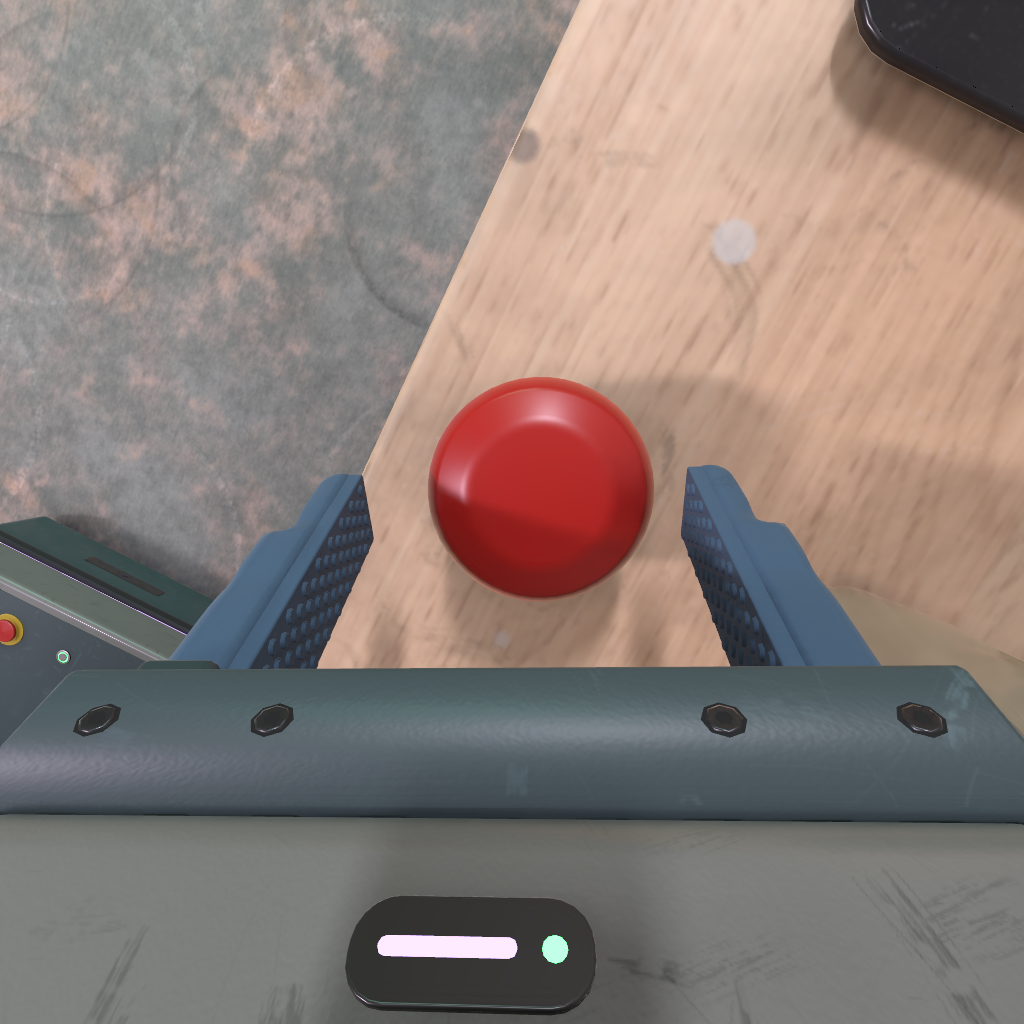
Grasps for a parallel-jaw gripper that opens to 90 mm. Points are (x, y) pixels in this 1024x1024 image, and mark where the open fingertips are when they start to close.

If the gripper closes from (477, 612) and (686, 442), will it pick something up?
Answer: Yes

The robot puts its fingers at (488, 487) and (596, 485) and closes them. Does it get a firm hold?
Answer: No

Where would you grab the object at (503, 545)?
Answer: [[408, 465], [679, 498]]

